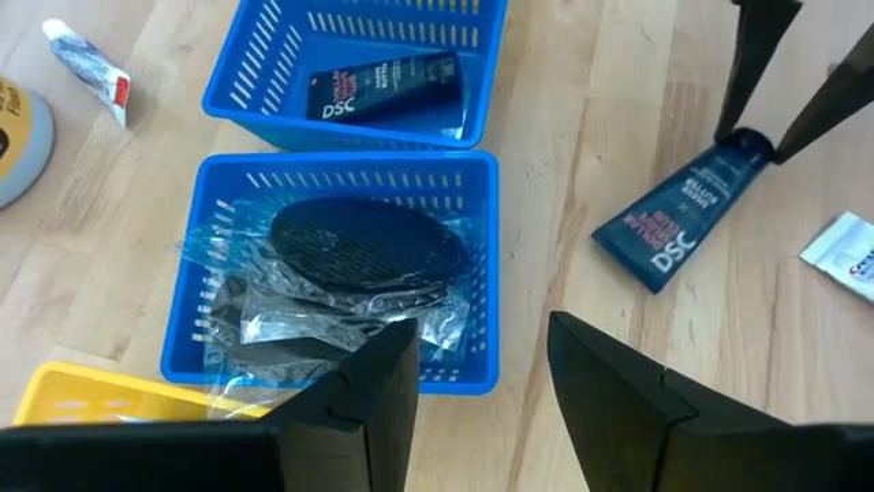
- In a vertically flipped version of this photo, is the toothpaste tube @ [104, 77] on the left or right?
Options: left | right
- left
- Putting the dark tube @ [653, 234] and the toothpaste tube @ [104, 77] in a lunchbox without changing their sideways order in the image, on which side does the dark tube @ [653, 234] end up: right or left?
Options: right | left
- right
